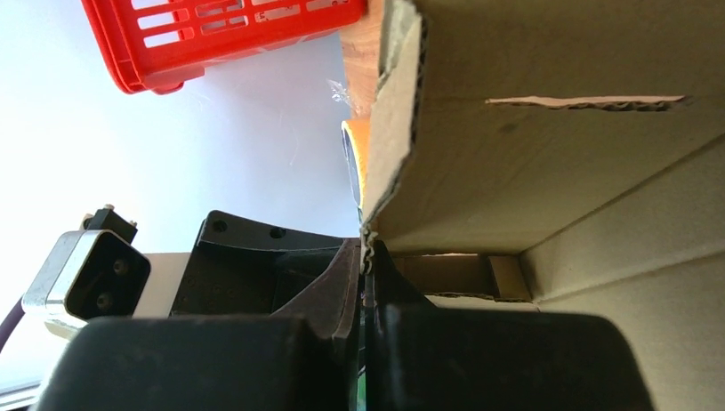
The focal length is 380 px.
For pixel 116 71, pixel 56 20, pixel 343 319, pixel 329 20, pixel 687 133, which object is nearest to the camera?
pixel 343 319

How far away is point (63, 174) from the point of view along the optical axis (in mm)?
631

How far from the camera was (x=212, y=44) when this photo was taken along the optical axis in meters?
0.349

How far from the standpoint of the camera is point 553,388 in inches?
1.17

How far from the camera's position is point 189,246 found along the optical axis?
0.720 m

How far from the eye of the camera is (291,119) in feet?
2.197

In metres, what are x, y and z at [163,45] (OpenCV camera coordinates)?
(-0.177, -0.142, 0.337)

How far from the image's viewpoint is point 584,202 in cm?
13.7

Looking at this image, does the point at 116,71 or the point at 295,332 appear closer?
the point at 295,332

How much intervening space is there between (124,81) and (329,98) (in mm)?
376

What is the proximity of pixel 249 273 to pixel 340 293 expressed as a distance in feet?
0.471

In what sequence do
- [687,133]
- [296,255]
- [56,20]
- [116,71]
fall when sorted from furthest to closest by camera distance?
1. [56,20]
2. [116,71]
3. [296,255]
4. [687,133]

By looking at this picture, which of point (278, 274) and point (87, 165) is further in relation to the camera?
point (87, 165)

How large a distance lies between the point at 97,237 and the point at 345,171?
55.8 cm

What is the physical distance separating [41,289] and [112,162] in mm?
562

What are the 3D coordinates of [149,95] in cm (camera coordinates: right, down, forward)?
(-34.5, -17.9, 61.6)

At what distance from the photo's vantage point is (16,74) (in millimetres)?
571

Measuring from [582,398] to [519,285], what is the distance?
0.180m

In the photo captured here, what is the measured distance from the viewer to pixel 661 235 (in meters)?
0.120

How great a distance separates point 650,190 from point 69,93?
746 mm

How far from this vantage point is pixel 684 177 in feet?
0.362

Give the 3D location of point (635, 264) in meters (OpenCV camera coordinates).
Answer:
(0.094, 0.020, 0.131)

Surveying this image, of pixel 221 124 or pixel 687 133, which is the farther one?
pixel 221 124
